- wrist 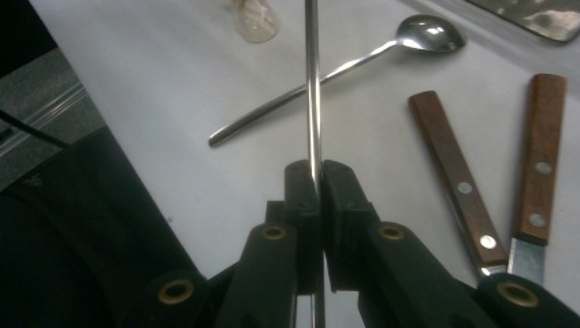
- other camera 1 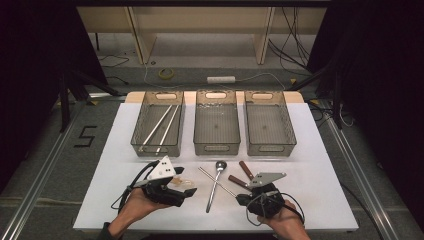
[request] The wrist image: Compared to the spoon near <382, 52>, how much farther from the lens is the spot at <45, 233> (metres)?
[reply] 0.046
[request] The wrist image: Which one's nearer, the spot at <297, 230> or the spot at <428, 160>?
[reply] spot at <297, 230>
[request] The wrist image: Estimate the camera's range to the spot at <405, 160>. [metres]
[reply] 0.166
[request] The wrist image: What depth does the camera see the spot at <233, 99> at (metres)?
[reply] 0.204
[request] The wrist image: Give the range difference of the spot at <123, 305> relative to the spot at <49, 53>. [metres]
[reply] -1.042
